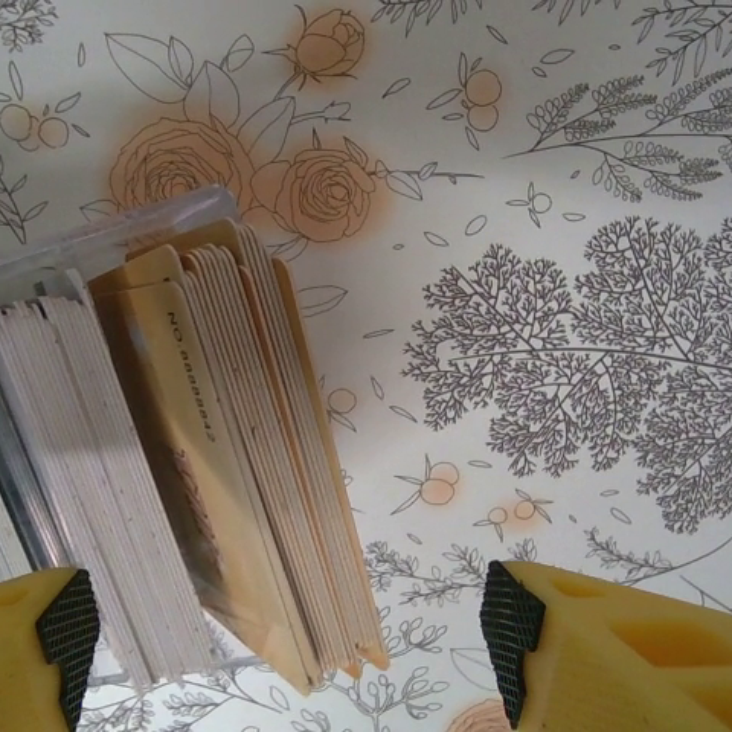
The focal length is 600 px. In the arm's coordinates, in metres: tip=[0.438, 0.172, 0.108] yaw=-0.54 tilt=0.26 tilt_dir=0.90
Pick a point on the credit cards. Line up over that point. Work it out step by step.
Credit cards: at (234, 456)
Where the gripper would land: (285, 546)
Gap right in the picture: about -0.009 m
Gap up in the picture: about 0.017 m
Picture right, in the arm's axes = (cos(yaw), sin(yaw)) = (cos(-0.54), sin(-0.54)) = (0.858, -0.514)
Picture up, in the arm's axes = (-sin(yaw), cos(yaw)) = (0.514, 0.858)
Move = gap right * picture right + gap up * picture up = -0.009 * (0.858, -0.514) + 0.017 * (0.514, 0.858) = (0.001, 0.019) m
Target = tip + move = (0.438, 0.172) + (0.001, 0.019) = (0.439, 0.191) m
Length of the move = sqrt(0.001^2 + 0.019^2) = 0.019 m
Lined up before the move (within 0.02 m)? 0.019 < 0.02, so yes
